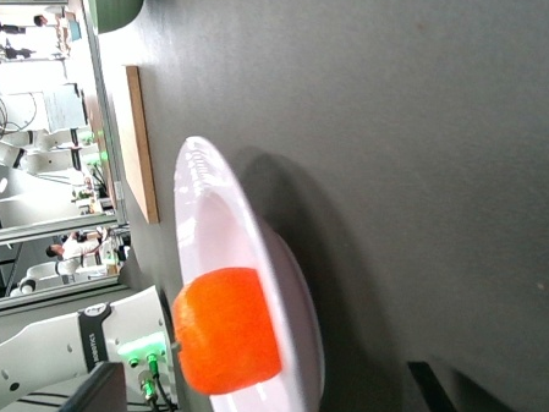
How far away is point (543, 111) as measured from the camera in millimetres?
96

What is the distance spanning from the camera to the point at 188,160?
27.4 centimetres

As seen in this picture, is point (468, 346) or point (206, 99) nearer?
point (468, 346)

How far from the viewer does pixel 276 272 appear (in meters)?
0.185

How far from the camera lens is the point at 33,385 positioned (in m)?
0.774

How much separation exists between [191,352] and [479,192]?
0.546 ft

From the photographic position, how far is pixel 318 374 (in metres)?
0.199

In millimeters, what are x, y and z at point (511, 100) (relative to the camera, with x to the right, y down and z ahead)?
(52, -23, 103)

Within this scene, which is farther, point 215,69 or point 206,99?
point 206,99

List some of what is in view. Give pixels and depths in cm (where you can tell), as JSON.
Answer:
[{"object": "plate", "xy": [245, 246]}, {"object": "orange", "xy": [224, 328], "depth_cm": 22.2}]

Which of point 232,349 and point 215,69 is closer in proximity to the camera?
point 232,349

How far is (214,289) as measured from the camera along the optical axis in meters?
0.232

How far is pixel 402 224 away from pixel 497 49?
6.1cm

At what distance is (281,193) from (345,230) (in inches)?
2.48

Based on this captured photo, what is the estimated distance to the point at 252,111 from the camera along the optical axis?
0.258 m

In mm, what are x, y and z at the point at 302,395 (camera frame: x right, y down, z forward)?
(10, 65, 160)

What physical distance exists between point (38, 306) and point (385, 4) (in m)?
1.483

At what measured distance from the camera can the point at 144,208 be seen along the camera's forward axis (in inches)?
29.32
